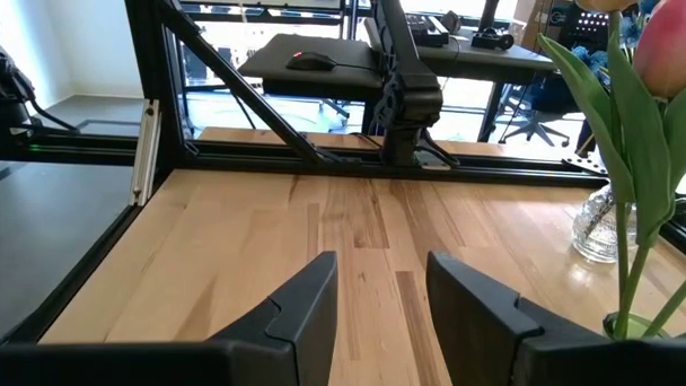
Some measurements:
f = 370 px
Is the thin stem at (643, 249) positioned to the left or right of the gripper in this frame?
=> Right.
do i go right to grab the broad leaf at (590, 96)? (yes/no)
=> Yes.
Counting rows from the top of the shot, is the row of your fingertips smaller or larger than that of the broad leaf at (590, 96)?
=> Larger.
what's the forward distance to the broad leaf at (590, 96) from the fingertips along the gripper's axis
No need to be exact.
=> 3in.
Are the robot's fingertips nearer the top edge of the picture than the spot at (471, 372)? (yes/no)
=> Yes.
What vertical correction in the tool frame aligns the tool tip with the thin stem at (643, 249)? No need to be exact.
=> Down 1in.
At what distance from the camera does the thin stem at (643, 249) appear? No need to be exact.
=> 7in.
